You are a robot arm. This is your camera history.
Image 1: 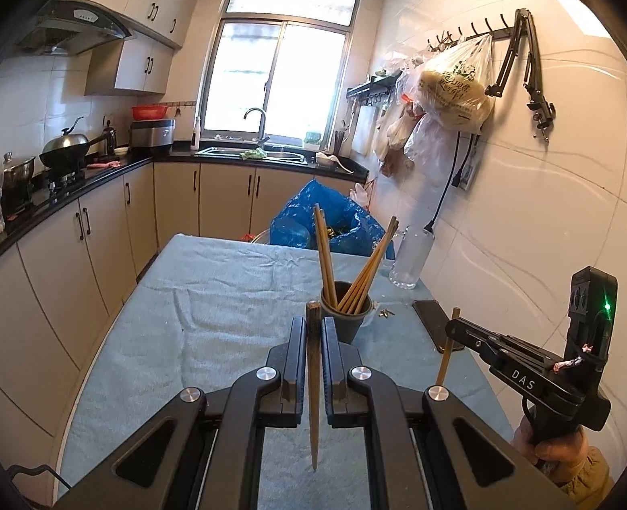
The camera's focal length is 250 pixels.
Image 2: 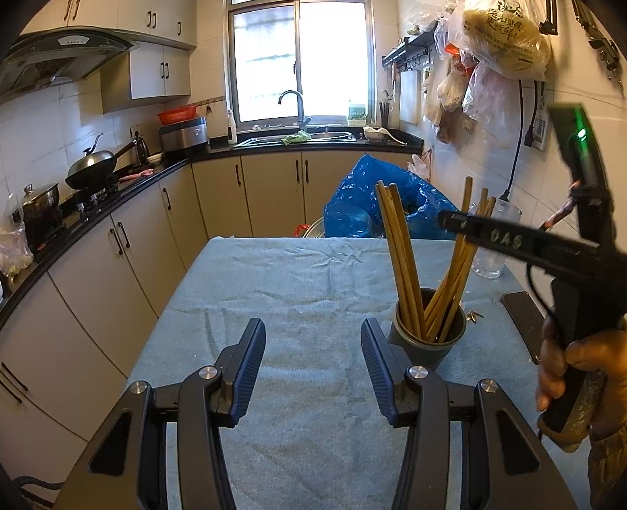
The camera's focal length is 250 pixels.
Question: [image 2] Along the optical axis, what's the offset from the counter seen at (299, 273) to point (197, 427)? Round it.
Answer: Looks like -40 cm.

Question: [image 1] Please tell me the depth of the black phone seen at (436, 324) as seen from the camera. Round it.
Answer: It's about 49 cm away.

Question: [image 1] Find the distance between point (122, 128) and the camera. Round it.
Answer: About 129 cm from the camera.

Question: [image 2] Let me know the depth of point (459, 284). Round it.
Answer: I'd say 23 cm.

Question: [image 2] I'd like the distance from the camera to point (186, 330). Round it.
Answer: Depth: 34 cm.

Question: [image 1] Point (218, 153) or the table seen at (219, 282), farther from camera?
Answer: Point (218, 153).

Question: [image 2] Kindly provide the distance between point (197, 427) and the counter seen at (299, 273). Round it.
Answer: Estimated: 40 cm.

